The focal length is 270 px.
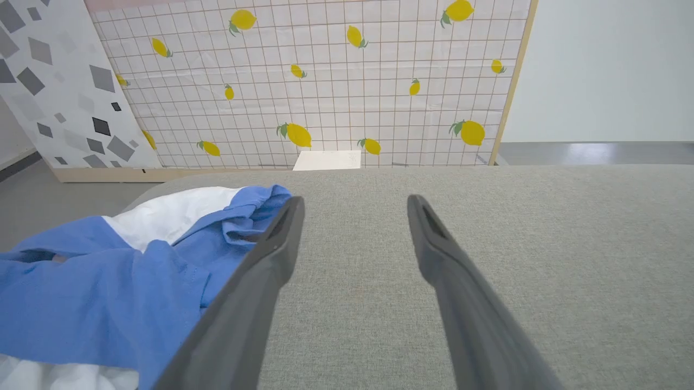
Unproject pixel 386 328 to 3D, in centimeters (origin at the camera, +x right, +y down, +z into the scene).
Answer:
(3.4, 11.6, 21.6)

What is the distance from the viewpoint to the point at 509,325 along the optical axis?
0.069 m

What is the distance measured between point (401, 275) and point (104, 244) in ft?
0.969

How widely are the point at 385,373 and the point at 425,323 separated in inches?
2.02

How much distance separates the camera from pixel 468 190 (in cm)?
36.9

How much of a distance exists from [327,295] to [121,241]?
0.217 meters

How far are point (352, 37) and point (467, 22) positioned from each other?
32.0 centimetres

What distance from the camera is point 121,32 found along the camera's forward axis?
2.609ft

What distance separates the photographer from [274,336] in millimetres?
217

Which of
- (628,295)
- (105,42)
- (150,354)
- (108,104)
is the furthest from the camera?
(108,104)

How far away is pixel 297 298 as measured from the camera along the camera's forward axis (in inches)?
9.61

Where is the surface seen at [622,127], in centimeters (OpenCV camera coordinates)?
(113.0, -23.9, 103.0)

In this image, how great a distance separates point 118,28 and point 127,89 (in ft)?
0.650

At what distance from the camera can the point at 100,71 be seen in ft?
2.835

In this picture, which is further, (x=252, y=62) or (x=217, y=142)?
(x=217, y=142)

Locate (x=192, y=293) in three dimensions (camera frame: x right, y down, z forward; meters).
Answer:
(-0.124, 0.089, 0.217)

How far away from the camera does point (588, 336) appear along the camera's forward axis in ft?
0.650

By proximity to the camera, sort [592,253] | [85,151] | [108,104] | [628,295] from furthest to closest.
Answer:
[85,151], [108,104], [592,253], [628,295]

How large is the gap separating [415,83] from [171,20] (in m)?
0.752

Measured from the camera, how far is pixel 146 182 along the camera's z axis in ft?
3.755

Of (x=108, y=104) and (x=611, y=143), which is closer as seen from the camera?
(x=108, y=104)

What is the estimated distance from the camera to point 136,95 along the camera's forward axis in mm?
912
